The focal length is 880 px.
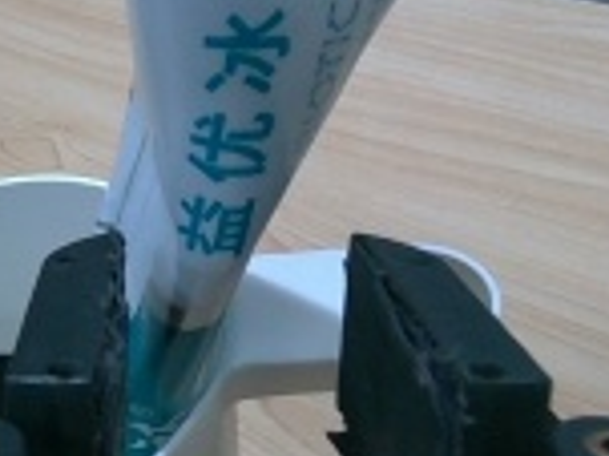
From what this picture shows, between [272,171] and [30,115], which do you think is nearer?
[272,171]

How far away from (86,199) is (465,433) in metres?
0.10

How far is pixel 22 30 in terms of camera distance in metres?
0.38

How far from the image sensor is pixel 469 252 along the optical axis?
286 mm

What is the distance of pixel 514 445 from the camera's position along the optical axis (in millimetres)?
76

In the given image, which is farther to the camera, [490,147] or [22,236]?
[490,147]

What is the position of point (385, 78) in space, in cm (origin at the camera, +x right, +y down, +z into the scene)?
(3.0, -5.8, 35.2)

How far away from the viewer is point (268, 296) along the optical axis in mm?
138

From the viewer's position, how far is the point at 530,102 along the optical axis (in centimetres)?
33.9

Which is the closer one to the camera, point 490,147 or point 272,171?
point 272,171

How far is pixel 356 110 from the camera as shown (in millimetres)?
339

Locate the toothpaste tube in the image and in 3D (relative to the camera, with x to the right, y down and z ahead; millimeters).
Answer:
(256, 70), at (-4, -13, 70)

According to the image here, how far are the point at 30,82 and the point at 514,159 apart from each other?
19.2 centimetres

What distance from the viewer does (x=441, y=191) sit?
305mm

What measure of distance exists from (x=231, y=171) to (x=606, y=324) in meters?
0.21

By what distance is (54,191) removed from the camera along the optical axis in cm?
16.3

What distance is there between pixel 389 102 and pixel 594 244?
0.308 ft

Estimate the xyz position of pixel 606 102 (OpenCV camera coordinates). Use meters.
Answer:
(0.107, -0.045, 0.339)
